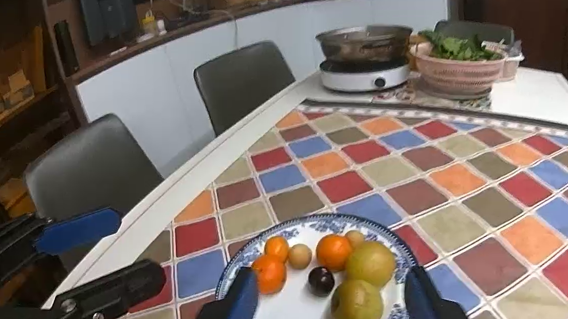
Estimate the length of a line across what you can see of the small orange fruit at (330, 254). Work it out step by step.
Real size ≈ 3.6 cm
Endpoints: (325, 266), (340, 235)
Size in the image = √((340 - 325)² + (266 - 235)²) = 34 px
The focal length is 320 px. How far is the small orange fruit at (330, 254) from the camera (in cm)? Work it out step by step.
Depth = focal length × real size / size in the image = 320 × 3.6 / 34 = 33.9 cm
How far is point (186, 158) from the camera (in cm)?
118.2
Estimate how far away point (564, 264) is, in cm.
28.9
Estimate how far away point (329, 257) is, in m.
0.321
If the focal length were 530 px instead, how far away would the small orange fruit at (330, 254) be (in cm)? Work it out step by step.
Depth = focal length × real size / size in the image = 530 × 3.6 / 34 = 56.1 cm
